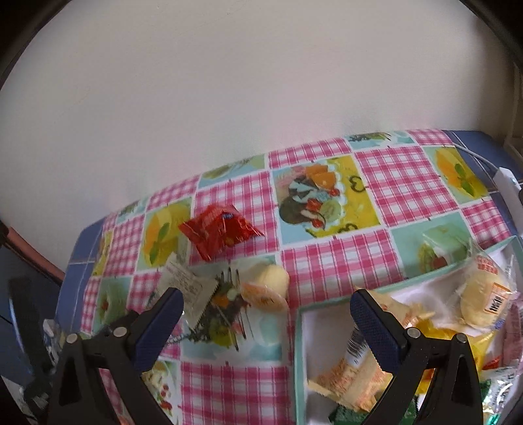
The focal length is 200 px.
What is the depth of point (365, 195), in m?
0.22
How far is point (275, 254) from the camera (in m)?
0.22
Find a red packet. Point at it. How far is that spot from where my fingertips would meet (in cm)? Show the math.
Where the fingertips would meet: pixel (266, 285), depth ≈ 12.9 cm
Red packet: pixel (218, 228), depth ≈ 20.8 cm
Forward = object depth − fingertip depth = 20.8 − 12.9 = 7.9 cm
Right of the fingertips ≈ -5.0 cm
Down from the fingertips ≈ -3.8 cm
Distance = √(forward² + right² + down²) = √(7.9² + (-5.0)² + (-3.8)²) = 10.1 cm
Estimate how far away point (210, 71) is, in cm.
20.6
